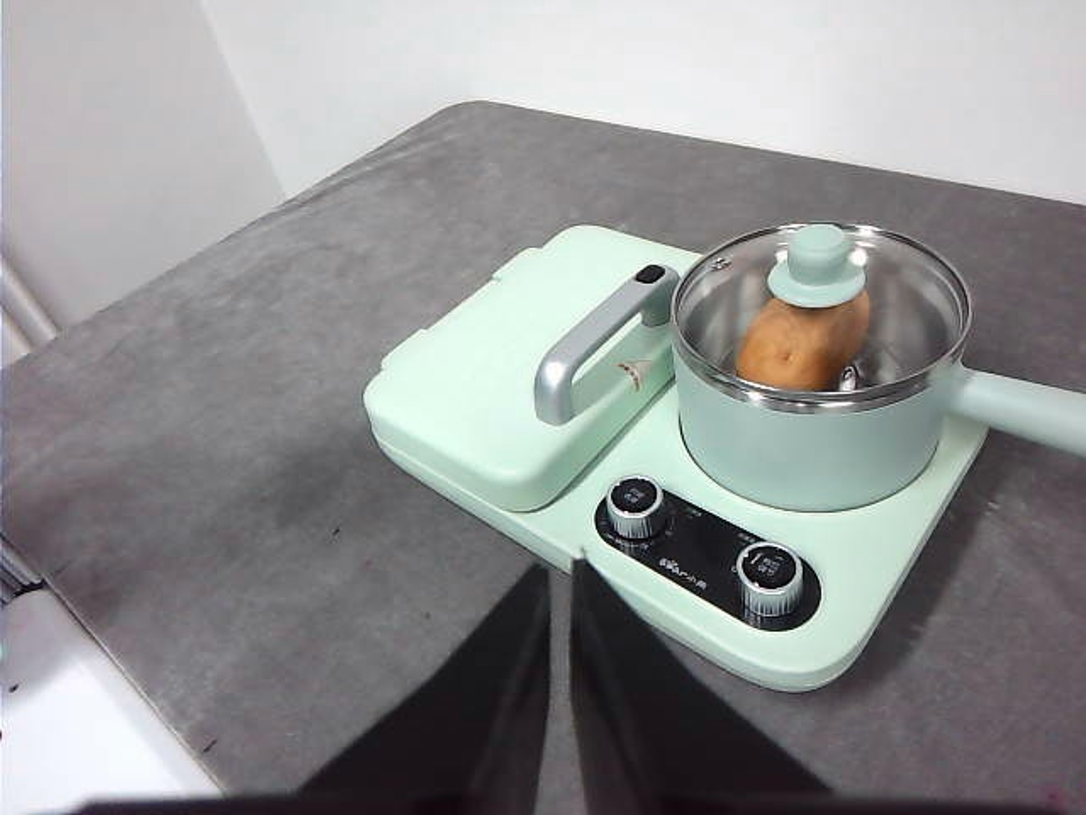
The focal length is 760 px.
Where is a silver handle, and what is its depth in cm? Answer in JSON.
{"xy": [586, 348], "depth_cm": 46.3}
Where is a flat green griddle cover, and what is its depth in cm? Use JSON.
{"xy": [511, 382], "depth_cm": 50.4}
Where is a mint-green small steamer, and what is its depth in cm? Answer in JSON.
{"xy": [798, 447], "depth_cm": 39.8}
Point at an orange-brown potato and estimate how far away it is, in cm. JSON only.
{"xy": [798, 345], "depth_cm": 42.0}
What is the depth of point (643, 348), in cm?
50.6
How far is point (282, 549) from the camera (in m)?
0.553
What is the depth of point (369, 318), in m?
0.747
